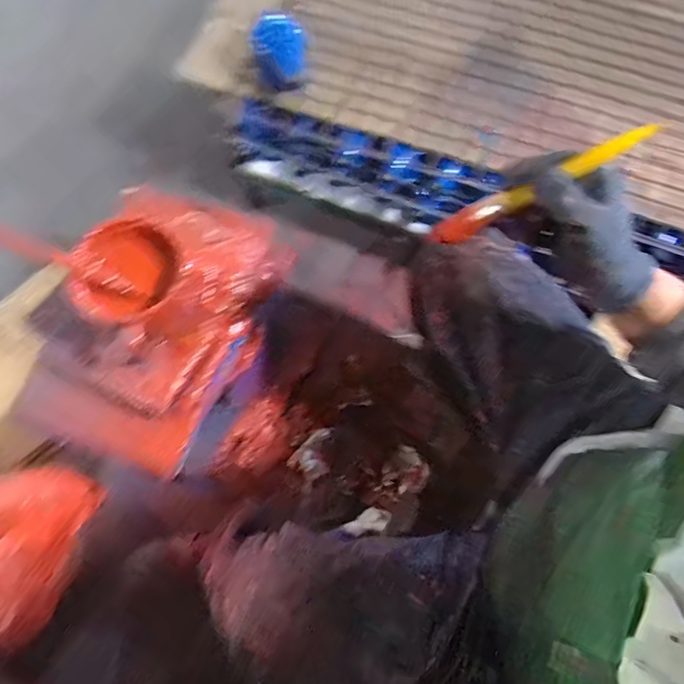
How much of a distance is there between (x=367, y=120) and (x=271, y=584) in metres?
0.657

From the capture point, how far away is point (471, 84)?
0.749 meters

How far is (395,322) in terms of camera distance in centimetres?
100.2

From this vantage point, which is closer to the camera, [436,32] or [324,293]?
[436,32]

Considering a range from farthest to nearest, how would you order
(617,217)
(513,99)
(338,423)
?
(338,423)
(513,99)
(617,217)

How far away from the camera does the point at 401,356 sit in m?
0.911

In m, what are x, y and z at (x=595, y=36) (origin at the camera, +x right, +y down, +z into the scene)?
(0.428, -0.515, 0.771)

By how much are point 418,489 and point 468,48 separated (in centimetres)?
76.5

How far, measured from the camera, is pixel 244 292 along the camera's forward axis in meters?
0.612

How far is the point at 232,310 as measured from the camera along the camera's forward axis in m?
0.613

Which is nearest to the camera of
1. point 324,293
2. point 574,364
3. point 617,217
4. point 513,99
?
point 617,217

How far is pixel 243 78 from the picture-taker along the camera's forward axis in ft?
2.432

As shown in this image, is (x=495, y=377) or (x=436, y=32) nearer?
(x=495, y=377)

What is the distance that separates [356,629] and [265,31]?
2.562 ft

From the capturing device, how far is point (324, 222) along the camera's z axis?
37.47 inches

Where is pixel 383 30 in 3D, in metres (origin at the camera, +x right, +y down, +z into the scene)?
(0.070, -0.525, 0.770)

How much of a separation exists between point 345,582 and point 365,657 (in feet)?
0.200

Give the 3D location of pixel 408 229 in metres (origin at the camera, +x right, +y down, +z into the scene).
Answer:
(0.127, -0.216, 0.879)

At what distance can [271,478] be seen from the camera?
0.877 meters

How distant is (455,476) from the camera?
883mm

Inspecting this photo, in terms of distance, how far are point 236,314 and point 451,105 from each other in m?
0.501

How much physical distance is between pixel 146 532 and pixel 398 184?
748mm

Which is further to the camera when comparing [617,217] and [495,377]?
[495,377]
